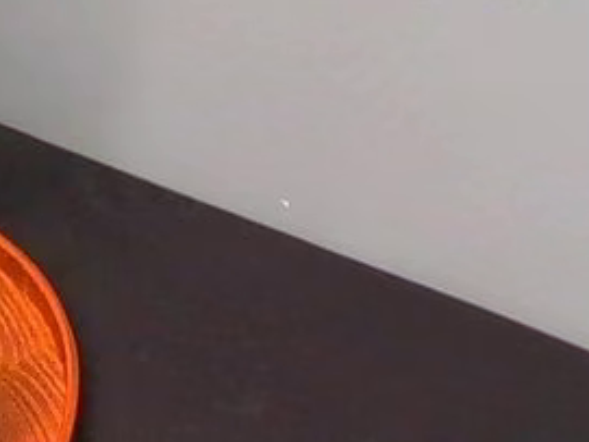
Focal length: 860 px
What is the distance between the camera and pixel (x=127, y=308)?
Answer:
0.384 m.
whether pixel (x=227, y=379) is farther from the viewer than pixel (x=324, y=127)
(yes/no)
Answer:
No.
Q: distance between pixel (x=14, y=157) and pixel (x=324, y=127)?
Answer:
0.190 m.
